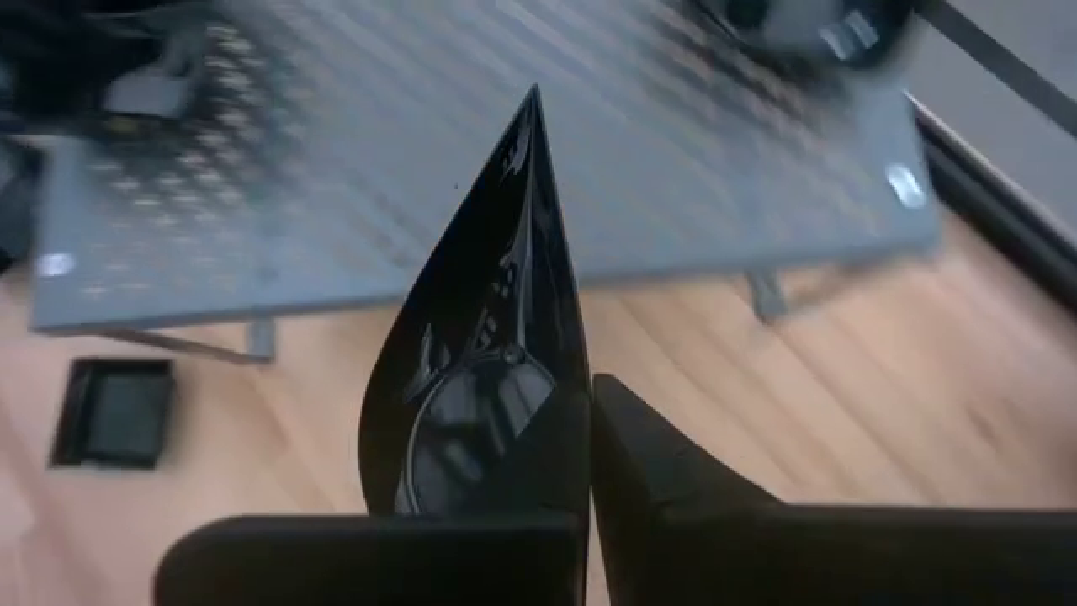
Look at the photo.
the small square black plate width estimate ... 0.060 m
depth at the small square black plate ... 0.312 m
